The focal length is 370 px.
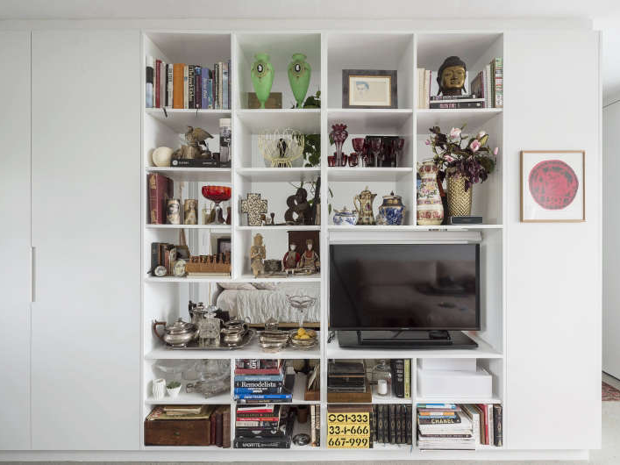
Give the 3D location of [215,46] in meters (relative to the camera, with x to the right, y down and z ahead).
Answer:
(-0.59, -1.16, 2.34)

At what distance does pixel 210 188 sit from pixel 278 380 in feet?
4.01

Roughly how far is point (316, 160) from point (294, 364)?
1391 mm

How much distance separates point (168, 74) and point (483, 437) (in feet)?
9.31

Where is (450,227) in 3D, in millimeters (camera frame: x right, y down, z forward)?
(824, -29, 2180)

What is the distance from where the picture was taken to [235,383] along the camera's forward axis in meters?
2.19

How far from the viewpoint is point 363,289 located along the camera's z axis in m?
2.28

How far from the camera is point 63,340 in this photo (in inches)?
86.3

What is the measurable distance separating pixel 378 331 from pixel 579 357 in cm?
115

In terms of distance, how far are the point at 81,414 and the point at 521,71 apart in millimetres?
3242

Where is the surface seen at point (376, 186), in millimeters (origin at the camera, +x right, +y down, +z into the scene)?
(470, -325, 2622)

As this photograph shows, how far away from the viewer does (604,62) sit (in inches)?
109

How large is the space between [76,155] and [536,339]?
9.46 ft

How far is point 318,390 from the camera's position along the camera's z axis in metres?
2.21

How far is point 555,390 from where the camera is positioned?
7.04ft

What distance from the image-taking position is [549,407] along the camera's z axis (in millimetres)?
2146

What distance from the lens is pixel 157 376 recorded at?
234 centimetres

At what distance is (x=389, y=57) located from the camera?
2.45 m
